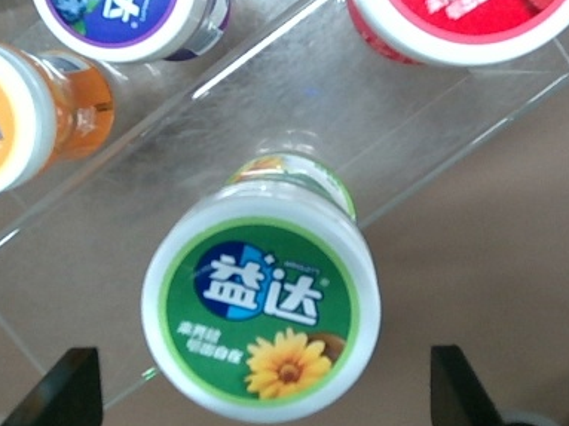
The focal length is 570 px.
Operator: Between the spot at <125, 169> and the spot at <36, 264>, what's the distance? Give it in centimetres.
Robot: 5.2 cm
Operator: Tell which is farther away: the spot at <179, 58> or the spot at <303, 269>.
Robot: the spot at <179, 58>
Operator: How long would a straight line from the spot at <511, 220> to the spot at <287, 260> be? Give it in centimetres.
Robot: 26.8 cm
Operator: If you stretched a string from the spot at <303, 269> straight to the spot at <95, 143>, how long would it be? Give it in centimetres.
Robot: 16.7 cm
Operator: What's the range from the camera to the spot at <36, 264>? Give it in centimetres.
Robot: 22.4 cm
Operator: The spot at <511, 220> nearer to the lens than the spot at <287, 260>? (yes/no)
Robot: no
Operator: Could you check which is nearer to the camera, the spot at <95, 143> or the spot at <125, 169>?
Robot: the spot at <125, 169>
